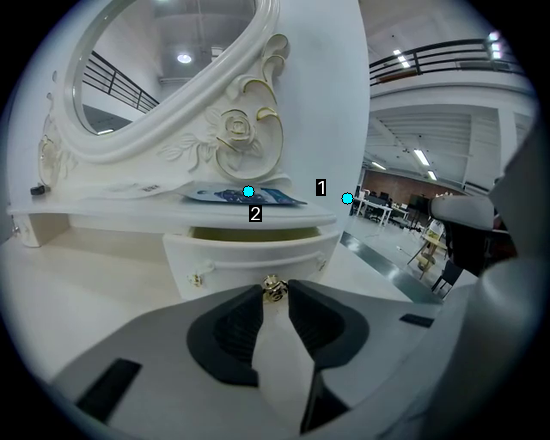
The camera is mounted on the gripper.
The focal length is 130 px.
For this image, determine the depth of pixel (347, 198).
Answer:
15.4 inches.
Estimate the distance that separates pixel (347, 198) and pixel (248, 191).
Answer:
13.7 inches.
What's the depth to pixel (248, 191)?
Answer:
7.3 inches.
